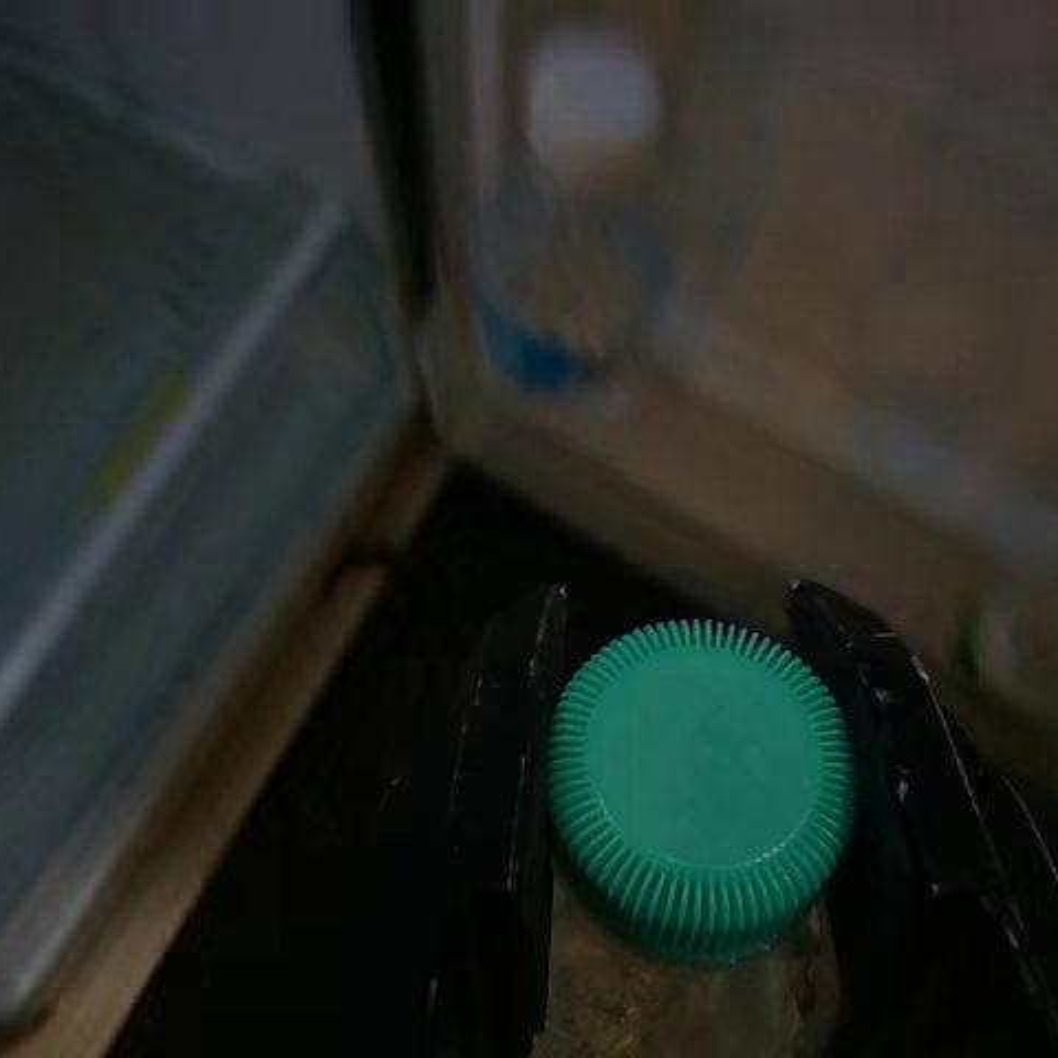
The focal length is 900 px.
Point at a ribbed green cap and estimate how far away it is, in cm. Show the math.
Pixel: (702, 785)
Opposite edges: (702, 620), (702, 962)
Apparent size = 962 − 620 = 342 px
Actual size ≈ 3.1 cm
Distance from the camera = focal length × actual size / apparent size = 900 × 3.1 / 342 = 8.2 cm
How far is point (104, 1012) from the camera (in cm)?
57.5
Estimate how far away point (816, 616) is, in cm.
9.6
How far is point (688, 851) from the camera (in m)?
0.076
